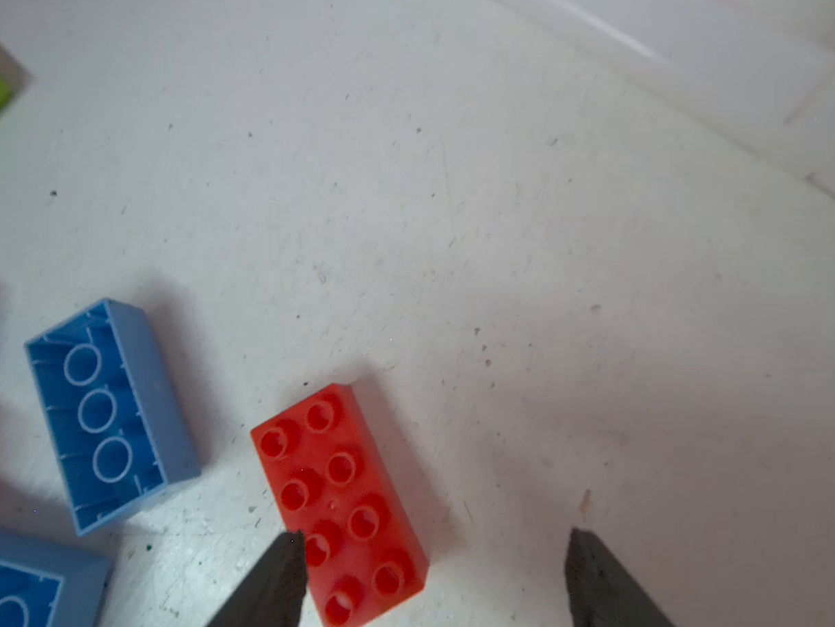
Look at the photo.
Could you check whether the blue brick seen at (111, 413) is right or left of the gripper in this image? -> left
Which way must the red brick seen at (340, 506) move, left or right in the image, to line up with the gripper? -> right
